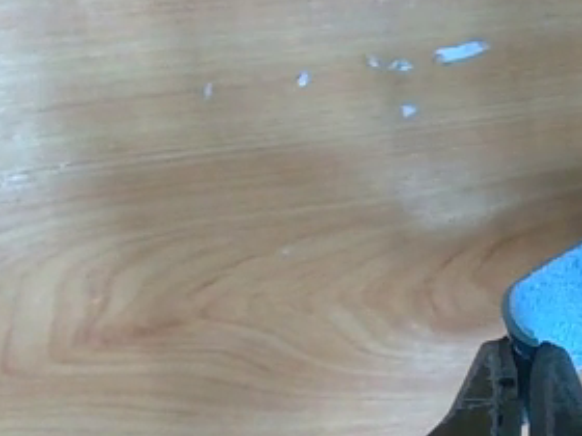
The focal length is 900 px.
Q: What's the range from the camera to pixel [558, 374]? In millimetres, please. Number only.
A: 121
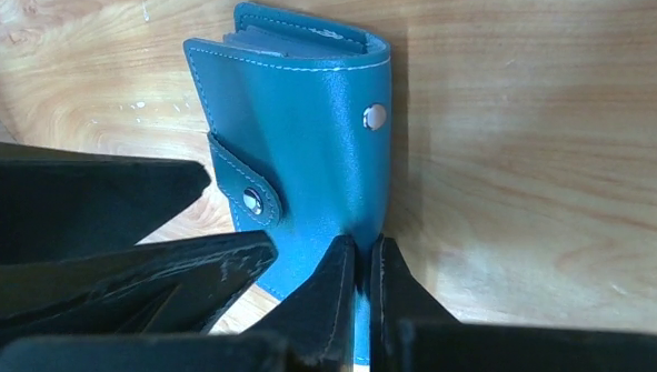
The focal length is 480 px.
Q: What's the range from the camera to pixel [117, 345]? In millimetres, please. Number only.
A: 35
